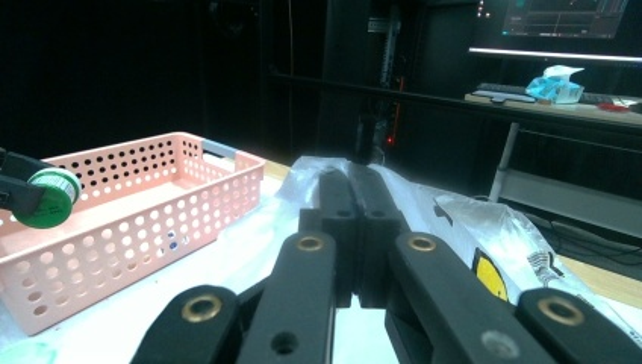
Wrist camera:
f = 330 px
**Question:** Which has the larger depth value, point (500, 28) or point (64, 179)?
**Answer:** Point (500, 28).

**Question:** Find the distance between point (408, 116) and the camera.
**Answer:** 1.973m.

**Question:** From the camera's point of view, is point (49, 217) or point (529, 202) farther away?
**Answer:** Point (529, 202).

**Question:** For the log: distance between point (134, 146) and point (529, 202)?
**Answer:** 1.598m.

